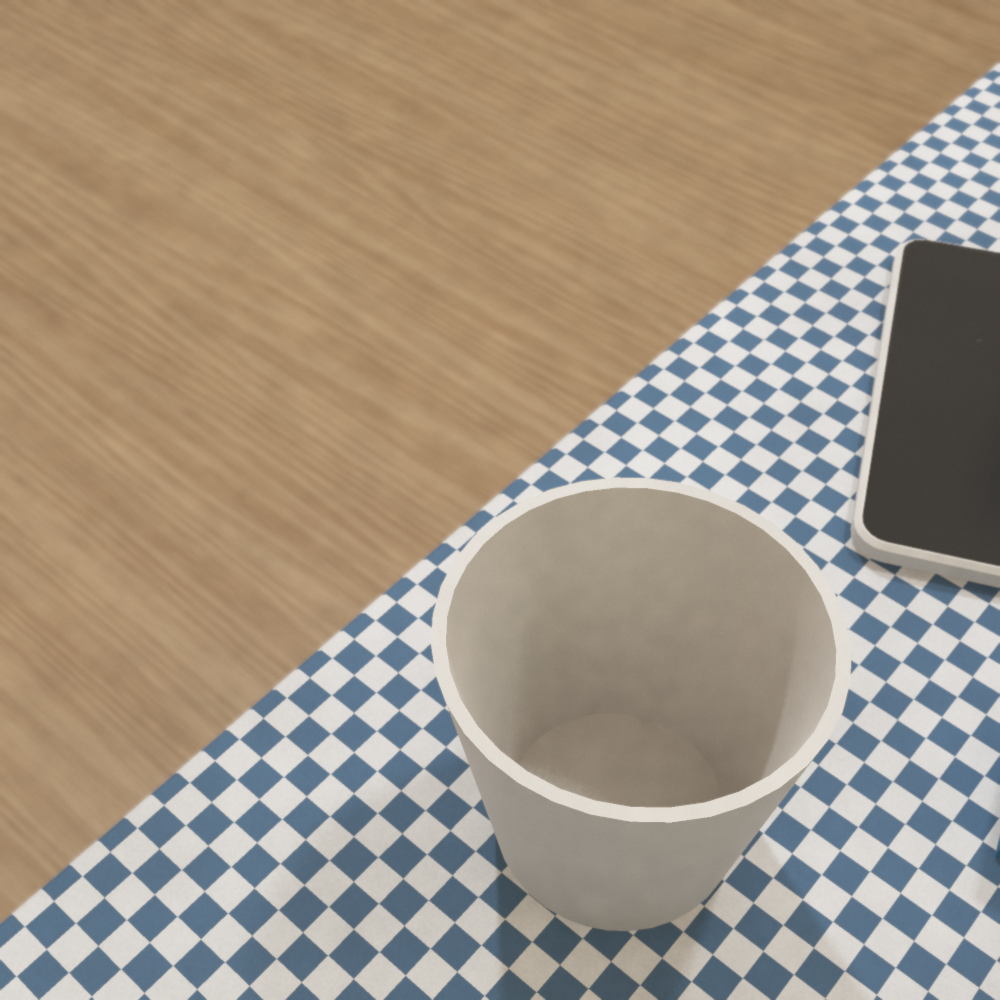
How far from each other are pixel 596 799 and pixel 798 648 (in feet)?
0.23

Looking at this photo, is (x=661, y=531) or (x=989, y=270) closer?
(x=661, y=531)

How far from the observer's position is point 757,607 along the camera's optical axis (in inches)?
12.08

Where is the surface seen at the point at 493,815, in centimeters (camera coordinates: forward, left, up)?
(29.5, 0.1, -6.9)

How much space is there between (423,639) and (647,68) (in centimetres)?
191.4

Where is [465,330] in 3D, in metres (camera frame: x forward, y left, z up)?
(1.726, 0.044, 0.216)

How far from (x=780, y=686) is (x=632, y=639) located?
0.04m

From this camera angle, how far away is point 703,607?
0.32 meters

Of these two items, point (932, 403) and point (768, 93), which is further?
point (768, 93)

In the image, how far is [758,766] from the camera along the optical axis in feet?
1.03

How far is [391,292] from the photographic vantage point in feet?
5.82

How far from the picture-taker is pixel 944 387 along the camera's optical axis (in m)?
0.42

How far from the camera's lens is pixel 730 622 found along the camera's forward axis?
316 mm

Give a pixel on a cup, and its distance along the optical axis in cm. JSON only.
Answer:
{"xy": [635, 689], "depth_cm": 34.5}

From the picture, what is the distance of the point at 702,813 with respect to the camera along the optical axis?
0.824ft

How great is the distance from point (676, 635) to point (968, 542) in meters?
0.11

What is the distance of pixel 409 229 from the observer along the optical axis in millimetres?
1861

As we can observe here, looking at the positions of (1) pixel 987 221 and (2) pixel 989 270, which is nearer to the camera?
(2) pixel 989 270
